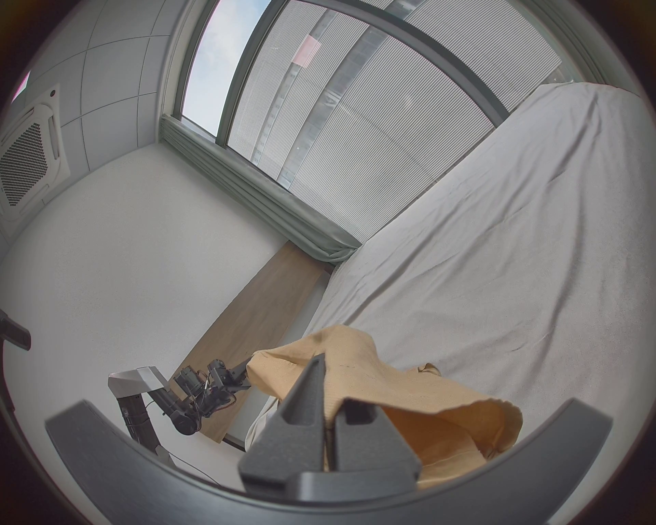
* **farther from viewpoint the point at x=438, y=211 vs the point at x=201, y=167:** point at x=201, y=167
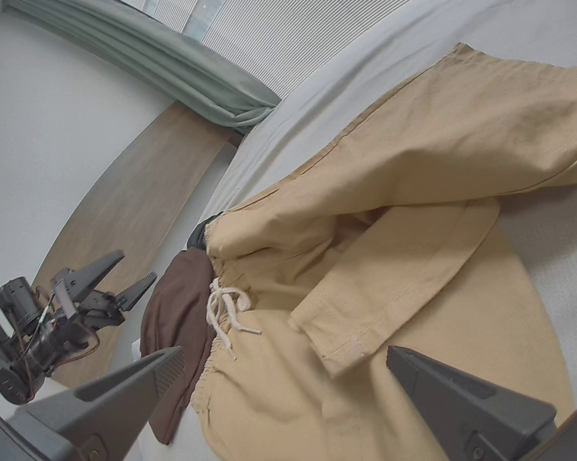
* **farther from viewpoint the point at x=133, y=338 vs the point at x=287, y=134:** point at x=133, y=338
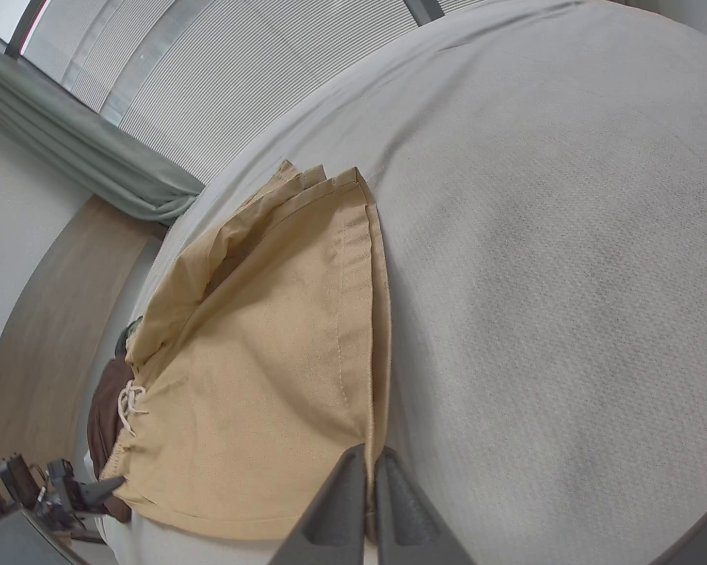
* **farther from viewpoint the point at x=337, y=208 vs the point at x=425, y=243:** point at x=337, y=208
